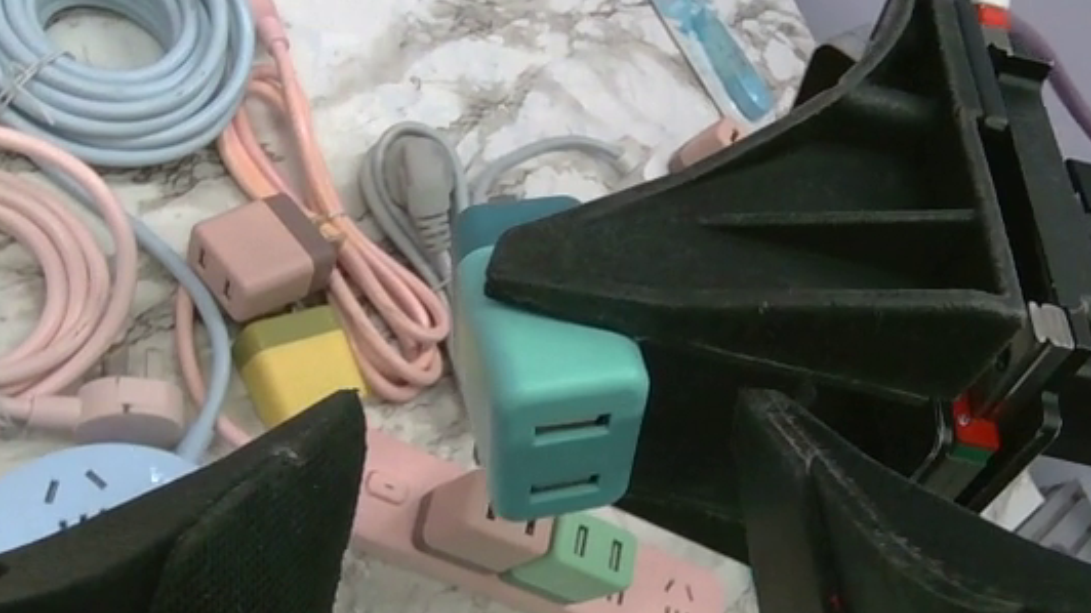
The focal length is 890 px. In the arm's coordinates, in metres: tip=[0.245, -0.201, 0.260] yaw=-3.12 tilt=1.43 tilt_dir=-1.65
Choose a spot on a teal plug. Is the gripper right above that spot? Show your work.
Teal plug: at (550, 374)
Going straight down, the gripper lands at: (549, 408)
Gap right in the image: about -0.008 m
Gap up in the image: about 0.000 m
Image right, in the arm's axes = (cos(yaw), sin(yaw)) = (cos(-3.12), sin(-3.12)) = (-1.000, -0.022)
Image up, in the arm's axes = (-sin(yaw), cos(yaw)) = (0.022, -1.000)
Move = gap right * image right + gap up * image up = -0.008 * (-1.000, -0.022) + 0.000 * (0.022, -1.000) = (0.008, 0.000) m
Goal = tip + move = (0.245, -0.201) + (0.008, 0.000) = (0.253, -0.201) m
Distance to move = sqrt(0.008^2 + 0.000^2) = 0.008 m
Lined up (within 0.02 m)? 0.008 < 0.02, so yes
